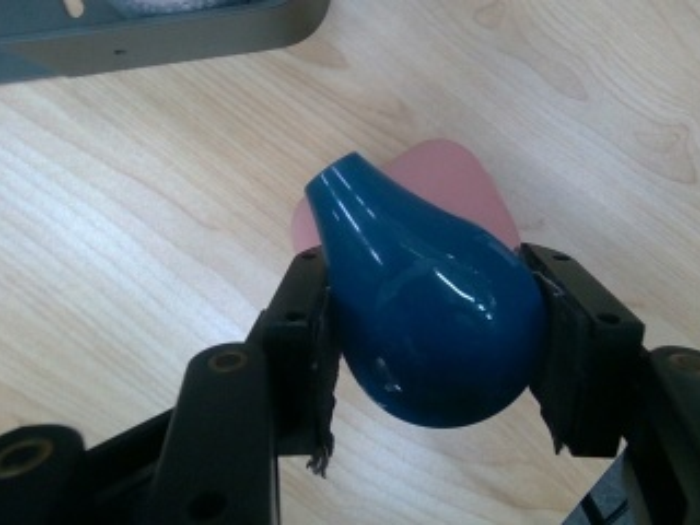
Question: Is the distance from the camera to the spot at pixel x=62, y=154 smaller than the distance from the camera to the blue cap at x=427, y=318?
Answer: nope

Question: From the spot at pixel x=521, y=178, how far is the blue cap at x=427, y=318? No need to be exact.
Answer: roughly 155 millimeters

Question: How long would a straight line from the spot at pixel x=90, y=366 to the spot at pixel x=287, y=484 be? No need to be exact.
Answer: Around 110 millimeters.

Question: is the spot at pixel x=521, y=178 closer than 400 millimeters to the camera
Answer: yep

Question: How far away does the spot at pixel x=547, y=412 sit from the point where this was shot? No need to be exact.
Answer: About 86 millimeters from the camera.

